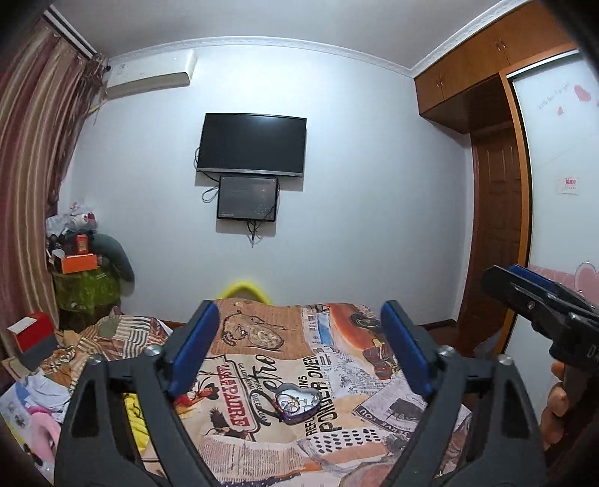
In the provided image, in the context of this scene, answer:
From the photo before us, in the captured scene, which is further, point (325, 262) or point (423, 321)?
point (423, 321)

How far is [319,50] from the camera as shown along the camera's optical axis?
1516 mm

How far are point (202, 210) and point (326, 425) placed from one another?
1490mm

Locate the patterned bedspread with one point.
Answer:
(337, 442)

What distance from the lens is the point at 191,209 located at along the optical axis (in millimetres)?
1485

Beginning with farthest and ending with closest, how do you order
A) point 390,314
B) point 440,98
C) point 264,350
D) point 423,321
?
point 423,321
point 440,98
point 264,350
point 390,314

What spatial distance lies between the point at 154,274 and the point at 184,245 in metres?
0.341

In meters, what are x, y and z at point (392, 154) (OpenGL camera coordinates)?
(0.760, 0.720, -1.698)

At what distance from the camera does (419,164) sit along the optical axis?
174.9cm

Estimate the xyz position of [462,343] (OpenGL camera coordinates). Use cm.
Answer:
(150.6, -94.8, -159.8)

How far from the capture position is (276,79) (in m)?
1.486

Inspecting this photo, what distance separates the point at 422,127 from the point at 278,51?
1.464 metres

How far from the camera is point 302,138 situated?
1.497 metres

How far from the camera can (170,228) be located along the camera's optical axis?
4.813 feet

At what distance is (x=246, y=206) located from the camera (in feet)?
4.854

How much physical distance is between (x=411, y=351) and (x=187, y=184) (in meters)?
1.681

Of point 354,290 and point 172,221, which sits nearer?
point 172,221

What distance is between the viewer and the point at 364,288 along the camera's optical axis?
5.785 ft
